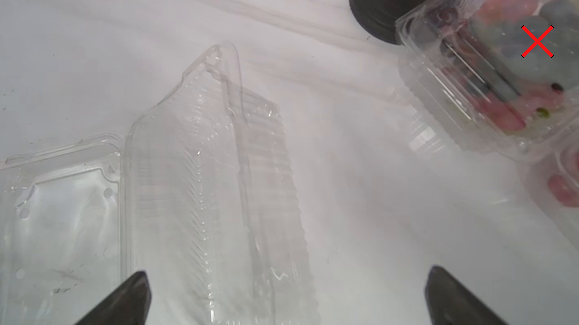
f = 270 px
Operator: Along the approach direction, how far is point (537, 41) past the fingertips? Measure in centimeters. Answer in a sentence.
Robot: The fingertips would come level with point (537, 41) after a forward move of 14 centimetres.
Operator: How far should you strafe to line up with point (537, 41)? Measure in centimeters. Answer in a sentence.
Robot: Seen from the wrist camera, point (537, 41) is offset from the fingertips by 18 centimetres right.
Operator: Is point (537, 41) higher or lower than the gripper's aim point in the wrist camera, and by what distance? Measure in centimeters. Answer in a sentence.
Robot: For the arm to point straight at point (537, 41), its up/down shift in the gripper's own frame is 6 centimetres up.
